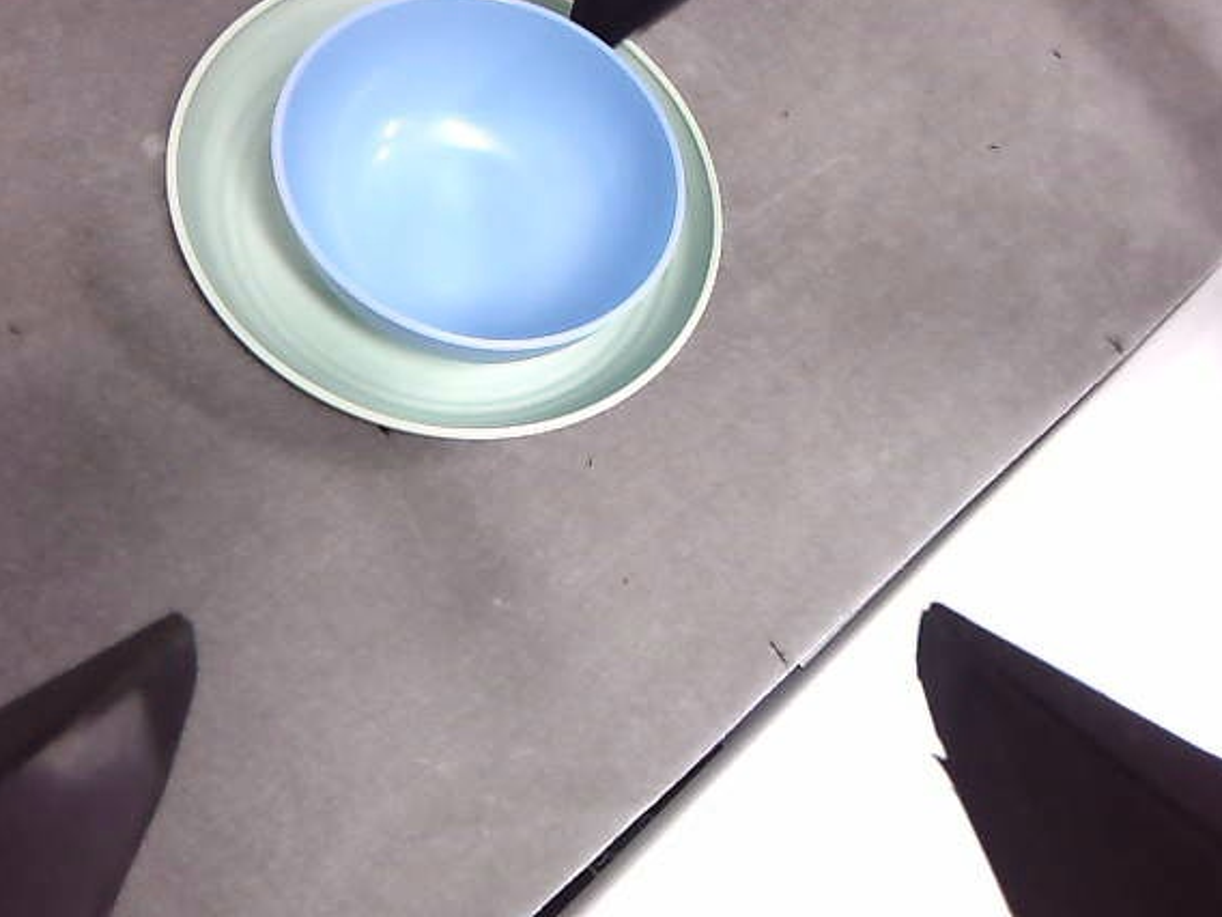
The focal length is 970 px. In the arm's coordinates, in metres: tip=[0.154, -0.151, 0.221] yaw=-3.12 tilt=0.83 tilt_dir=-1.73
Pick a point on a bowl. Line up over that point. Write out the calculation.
Bowl: pixel (476, 164)
Going straight down, the gripper lands at: (438, 778)
Error right in the picture ~ 0.002 m
Error up in the picture ~ 0.223 m
Picture right, in the arm's axes = (cos(yaw), sin(yaw)) = (cos(-3.12), sin(-3.12)) = (-1.000, -0.022)
Picture up, in the arm's axes = (-sin(yaw), cos(yaw)) = (0.022, -1.000)
Move = error right * picture right + error up * picture up = 0.002 * (-1.000, -0.022) + 0.223 * (0.022, -1.000) = (0.003, -0.223) m
Goal = tip + move = (0.154, -0.151) + (0.003, -0.223) = (0.157, -0.374) m
Length of the move = sqrt(0.003**2 + (-0.223)**2) = 0.223 m
Lined up before moving (within 0.02 m)? 0.223 >= 0.02, so no
